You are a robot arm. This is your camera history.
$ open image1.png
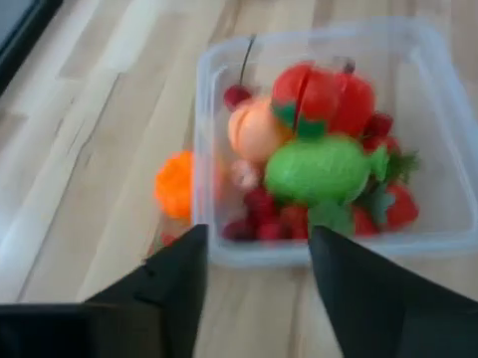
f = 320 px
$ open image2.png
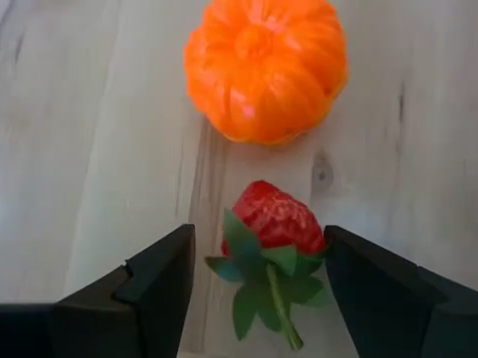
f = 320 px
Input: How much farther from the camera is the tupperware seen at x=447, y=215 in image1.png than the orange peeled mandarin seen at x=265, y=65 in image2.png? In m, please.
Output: 0.143 m
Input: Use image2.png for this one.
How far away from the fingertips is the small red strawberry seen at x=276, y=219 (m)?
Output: 0.017 m
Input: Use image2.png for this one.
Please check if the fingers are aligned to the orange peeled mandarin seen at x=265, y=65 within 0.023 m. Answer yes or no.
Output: no
